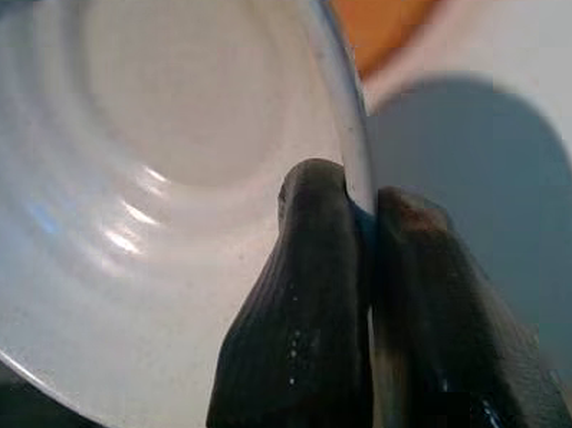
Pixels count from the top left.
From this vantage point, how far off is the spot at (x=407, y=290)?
Approximately 7.0cm

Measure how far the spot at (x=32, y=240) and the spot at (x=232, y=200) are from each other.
Approximately 6.7cm

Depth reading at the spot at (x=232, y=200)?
Approximately 16.1cm

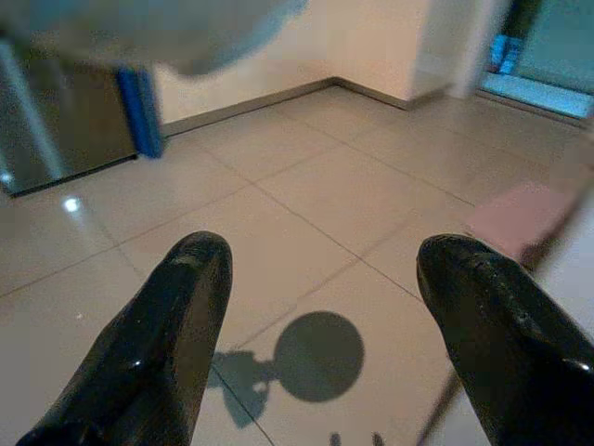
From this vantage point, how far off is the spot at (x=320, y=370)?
Approximately 89.1cm

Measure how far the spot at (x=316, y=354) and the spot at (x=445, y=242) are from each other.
Approximately 89.0cm

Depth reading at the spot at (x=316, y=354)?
Approximately 92.1cm

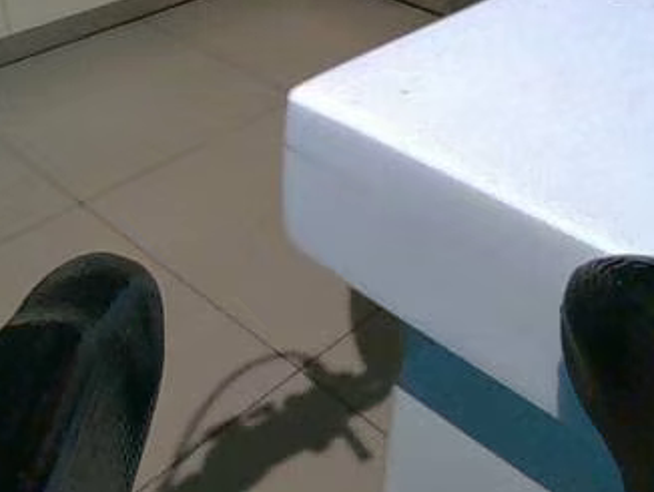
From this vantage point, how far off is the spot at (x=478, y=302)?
Approximately 15.1cm

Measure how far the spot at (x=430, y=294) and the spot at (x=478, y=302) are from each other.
Approximately 1.2cm

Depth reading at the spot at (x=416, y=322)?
Approximately 16.4cm

